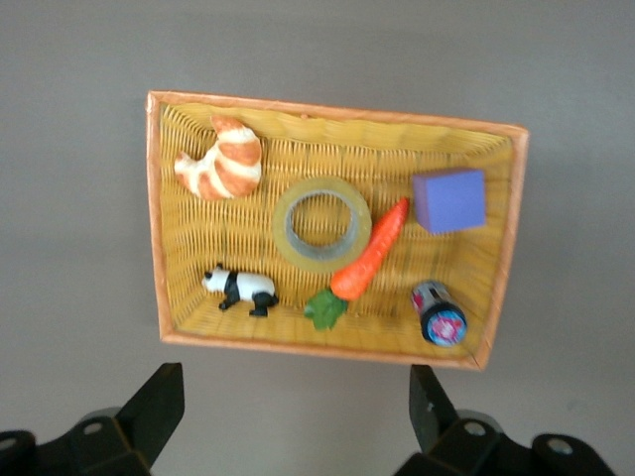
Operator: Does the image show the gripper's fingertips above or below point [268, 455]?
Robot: Above.
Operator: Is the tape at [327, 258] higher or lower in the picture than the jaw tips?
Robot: Higher.
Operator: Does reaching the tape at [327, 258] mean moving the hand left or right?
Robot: Right.
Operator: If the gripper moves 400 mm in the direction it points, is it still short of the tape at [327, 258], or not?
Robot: no
